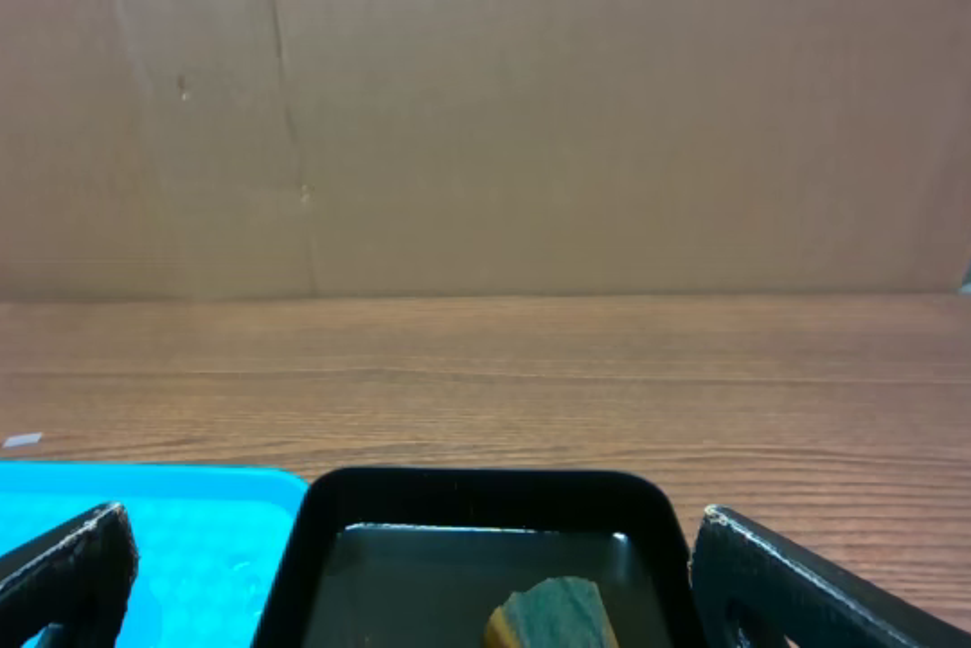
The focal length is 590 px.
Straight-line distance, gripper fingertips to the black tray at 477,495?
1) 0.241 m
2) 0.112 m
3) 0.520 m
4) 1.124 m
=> 1)
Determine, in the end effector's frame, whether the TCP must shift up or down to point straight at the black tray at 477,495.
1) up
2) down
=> 2)
